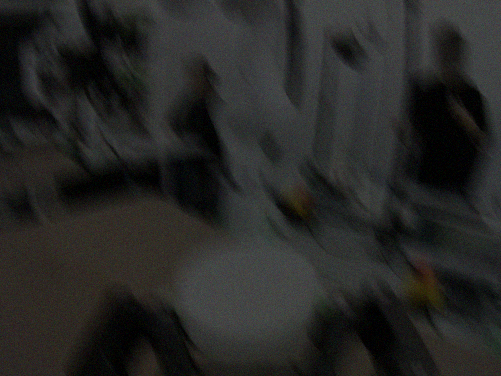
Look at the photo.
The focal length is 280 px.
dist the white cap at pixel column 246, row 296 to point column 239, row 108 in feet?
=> 2.0ft
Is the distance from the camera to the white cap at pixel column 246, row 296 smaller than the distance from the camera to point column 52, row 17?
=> Yep
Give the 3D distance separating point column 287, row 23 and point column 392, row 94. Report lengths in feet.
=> 6.6ft
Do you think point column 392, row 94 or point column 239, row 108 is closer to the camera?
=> Point column 239, row 108
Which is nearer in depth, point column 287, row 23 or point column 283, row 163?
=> Point column 287, row 23
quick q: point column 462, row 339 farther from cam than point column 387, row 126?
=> Nope
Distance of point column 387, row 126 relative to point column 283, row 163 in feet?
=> 4.0ft
